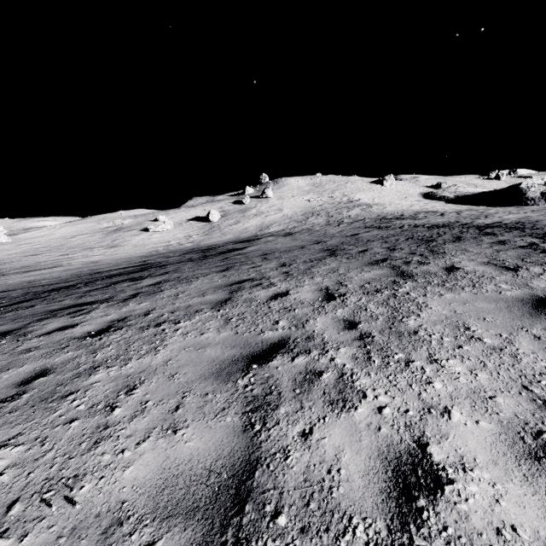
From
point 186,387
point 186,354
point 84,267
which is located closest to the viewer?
point 186,387

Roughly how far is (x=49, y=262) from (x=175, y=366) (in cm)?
3465

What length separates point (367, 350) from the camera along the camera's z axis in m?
3.26

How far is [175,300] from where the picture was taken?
6.16 meters

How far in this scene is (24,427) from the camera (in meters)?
2.49

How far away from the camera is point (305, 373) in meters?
2.93

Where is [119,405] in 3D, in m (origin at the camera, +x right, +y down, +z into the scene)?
(-1.50, 1.30, 2.67)

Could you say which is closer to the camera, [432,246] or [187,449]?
[187,449]

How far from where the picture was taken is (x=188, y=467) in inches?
77.4

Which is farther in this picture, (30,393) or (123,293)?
(123,293)

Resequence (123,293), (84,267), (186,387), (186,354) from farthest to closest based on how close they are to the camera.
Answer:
1. (84,267)
2. (123,293)
3. (186,354)
4. (186,387)

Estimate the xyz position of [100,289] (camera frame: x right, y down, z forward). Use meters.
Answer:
(-5.60, 0.54, 8.85)

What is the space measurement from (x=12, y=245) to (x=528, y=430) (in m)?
53.3

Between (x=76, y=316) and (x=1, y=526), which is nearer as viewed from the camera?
(x=1, y=526)

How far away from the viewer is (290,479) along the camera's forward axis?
182 cm

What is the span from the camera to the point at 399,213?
34750 mm

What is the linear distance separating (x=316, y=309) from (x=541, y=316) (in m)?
3.05

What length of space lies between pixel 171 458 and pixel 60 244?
4713 centimetres

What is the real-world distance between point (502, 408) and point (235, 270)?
7994mm

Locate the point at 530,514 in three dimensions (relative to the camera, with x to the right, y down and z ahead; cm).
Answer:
(145, 136, 154)

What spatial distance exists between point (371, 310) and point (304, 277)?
272 cm

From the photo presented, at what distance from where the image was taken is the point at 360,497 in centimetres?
168

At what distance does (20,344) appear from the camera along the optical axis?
4.48 m
